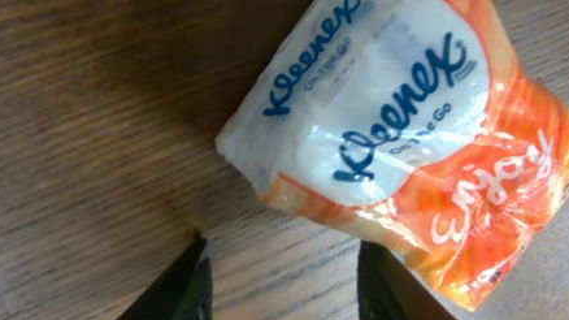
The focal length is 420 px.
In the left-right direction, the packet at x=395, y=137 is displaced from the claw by 0.019 metres to the right.
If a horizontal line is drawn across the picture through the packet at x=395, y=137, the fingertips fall below it.
